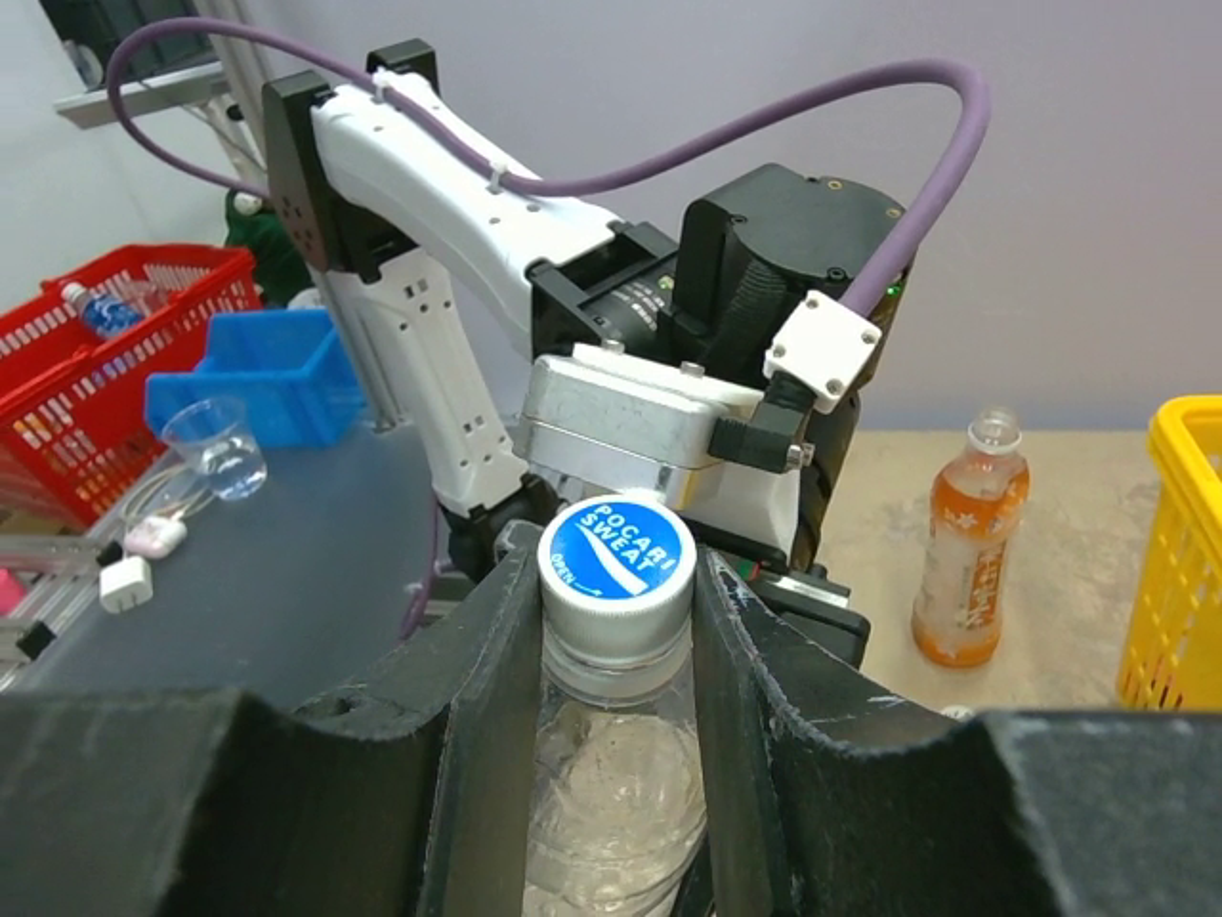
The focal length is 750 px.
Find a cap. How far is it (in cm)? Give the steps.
Pixel: (617, 554)
Endpoints: (616, 495), (616, 700)
Span in the image = 700 - 495 = 205 px
Real span ≈ 3.8 cm
Depth = focal length · real span / span in the image = 750 · 3.8 / 205 = 13.9 cm
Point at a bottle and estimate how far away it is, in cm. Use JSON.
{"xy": [978, 497], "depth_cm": 47.2}
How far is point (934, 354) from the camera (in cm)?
76.7
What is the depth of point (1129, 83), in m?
0.582
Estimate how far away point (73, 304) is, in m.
1.169
